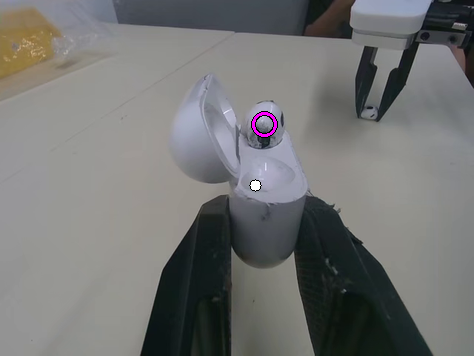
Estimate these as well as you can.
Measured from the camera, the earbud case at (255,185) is seven centimetres away.
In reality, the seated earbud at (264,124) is one centimetre wide.
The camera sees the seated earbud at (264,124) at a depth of eight centimetres.
